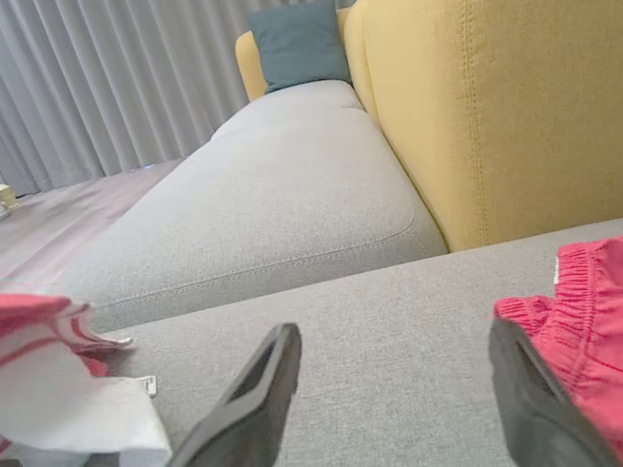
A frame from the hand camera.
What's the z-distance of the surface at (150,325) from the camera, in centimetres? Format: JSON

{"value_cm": 42.9}

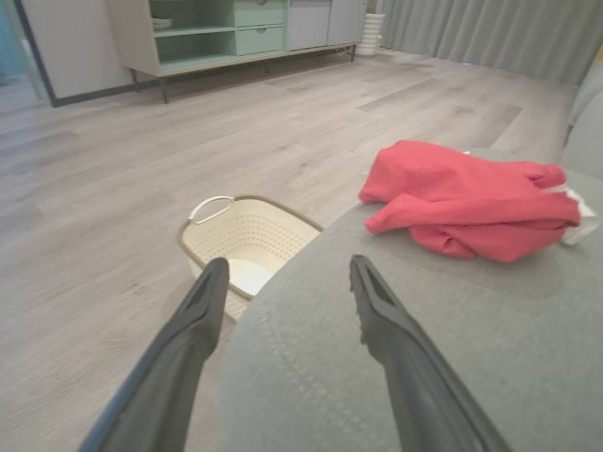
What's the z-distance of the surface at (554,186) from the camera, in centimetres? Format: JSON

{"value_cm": 25.8}

